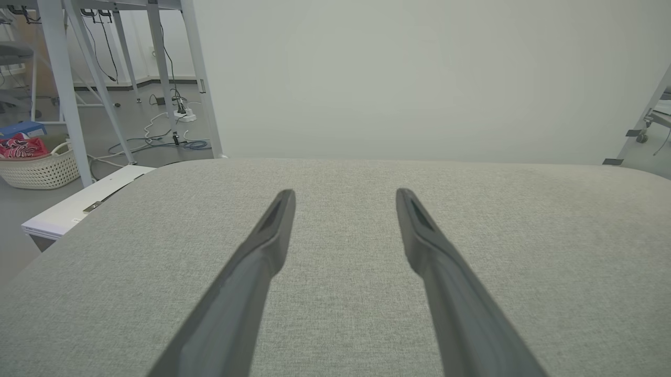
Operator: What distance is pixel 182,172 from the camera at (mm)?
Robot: Somewhere near 443 mm.
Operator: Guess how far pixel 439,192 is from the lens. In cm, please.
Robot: 37 cm or so.
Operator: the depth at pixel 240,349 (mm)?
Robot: I'd estimate 60 mm.
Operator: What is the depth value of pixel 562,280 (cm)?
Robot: I'd estimate 25 cm.
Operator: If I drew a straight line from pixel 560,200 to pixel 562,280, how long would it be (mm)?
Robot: About 178 mm, straight-line.
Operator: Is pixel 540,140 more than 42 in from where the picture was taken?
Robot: Nope
